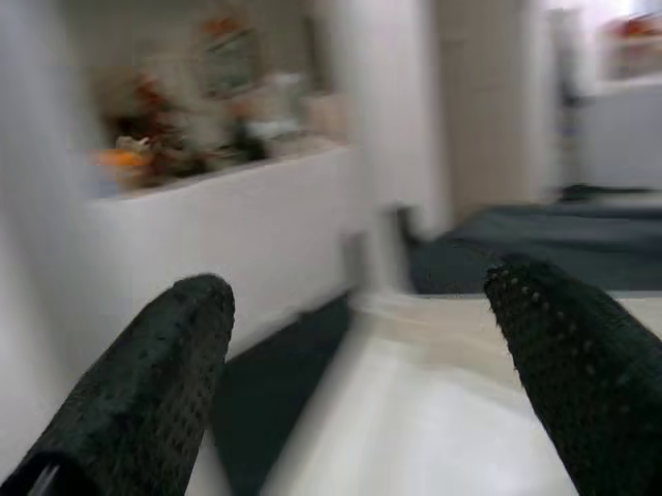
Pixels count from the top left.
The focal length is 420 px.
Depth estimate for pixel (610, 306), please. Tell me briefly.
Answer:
The camera is 2.8 inches from pixel (610, 306).
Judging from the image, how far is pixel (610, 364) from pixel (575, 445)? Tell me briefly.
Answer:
It comes to 0.6 inches.
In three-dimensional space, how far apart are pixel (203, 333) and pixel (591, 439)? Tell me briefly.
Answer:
Estimated: 2.7 inches.
